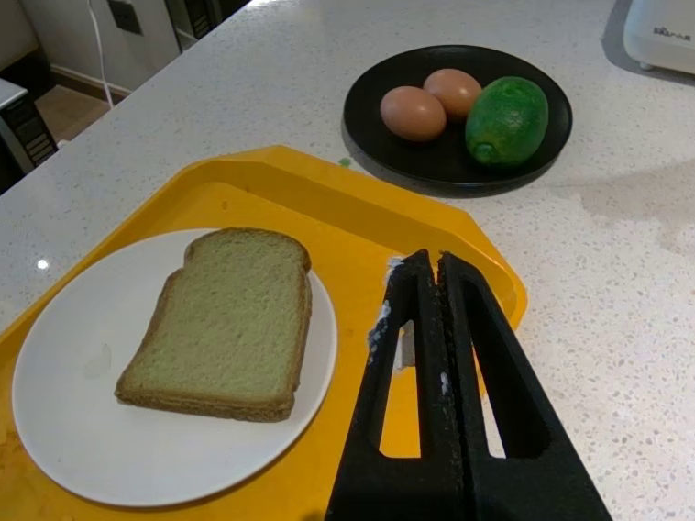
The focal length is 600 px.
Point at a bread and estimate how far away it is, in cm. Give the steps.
Pixel: (218, 322)
Endpoints: (155, 309), (305, 336)
Apparent span = √((305 − 155)² + (336 − 309)²) = 152 px
Real span ≈ 10.4 cm
Distance from the camera = focal length × real span ÷ apparent span = 600 × 10.4 ÷ 152 = 41.1 cm
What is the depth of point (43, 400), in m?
0.370
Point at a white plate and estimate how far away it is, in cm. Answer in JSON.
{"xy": [95, 439], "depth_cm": 35.6}
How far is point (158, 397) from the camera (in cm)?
36.2
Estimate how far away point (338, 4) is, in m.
0.691
